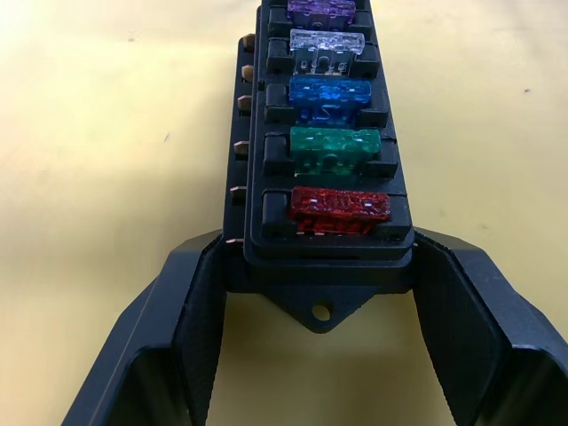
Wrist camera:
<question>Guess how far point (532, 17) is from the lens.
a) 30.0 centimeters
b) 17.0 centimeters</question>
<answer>b</answer>
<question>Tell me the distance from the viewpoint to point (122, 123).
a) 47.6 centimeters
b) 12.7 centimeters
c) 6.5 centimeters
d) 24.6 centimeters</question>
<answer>b</answer>
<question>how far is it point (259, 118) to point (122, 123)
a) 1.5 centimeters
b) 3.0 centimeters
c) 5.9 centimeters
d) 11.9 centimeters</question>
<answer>c</answer>
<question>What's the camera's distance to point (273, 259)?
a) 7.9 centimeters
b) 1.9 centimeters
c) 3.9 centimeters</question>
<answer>a</answer>
